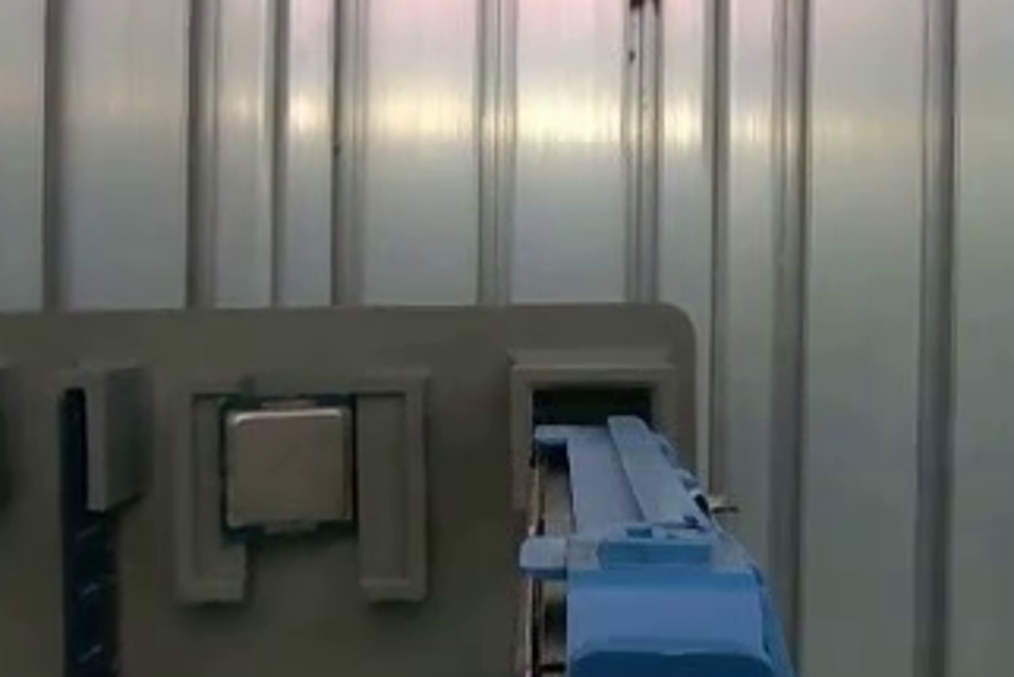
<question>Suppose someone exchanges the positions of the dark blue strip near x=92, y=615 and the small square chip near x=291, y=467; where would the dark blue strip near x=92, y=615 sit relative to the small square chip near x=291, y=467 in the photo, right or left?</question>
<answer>Right</answer>
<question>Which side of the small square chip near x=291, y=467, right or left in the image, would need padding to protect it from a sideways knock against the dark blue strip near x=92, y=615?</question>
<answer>Left</answer>
